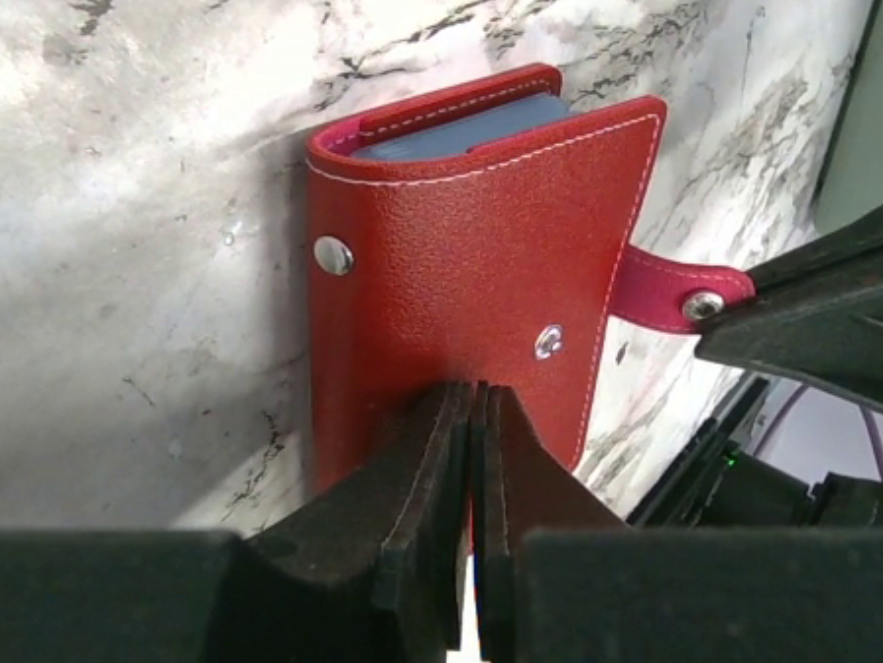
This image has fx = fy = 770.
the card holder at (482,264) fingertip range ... 3 cm
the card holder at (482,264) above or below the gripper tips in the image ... above
